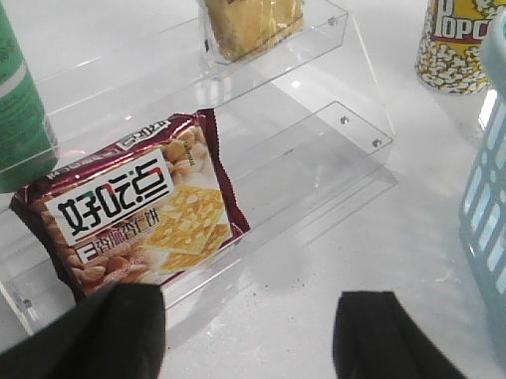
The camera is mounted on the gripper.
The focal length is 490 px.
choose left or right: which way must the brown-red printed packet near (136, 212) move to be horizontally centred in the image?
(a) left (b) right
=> b
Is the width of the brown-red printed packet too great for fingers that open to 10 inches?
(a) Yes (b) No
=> b
